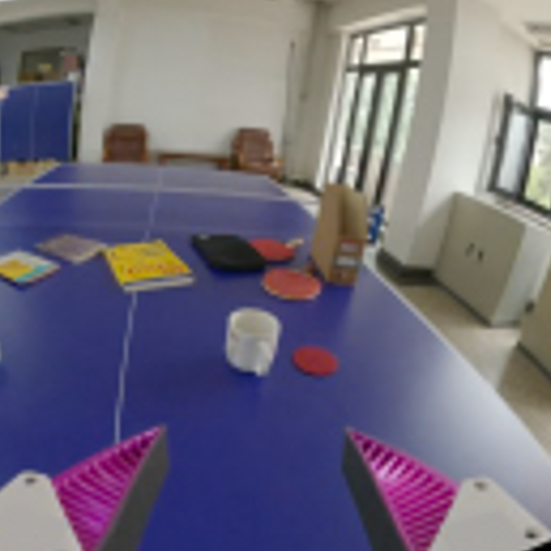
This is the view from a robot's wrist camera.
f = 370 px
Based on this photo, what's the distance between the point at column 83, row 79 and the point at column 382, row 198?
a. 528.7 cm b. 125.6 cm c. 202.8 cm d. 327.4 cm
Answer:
a
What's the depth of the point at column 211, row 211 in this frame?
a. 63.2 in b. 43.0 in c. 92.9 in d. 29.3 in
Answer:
a
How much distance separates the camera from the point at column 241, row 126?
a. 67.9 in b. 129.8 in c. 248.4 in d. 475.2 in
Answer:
c
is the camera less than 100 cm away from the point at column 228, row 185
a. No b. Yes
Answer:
a
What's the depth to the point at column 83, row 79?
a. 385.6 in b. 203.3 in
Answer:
b
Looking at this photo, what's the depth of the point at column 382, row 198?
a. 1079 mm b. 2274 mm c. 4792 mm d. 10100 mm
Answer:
c
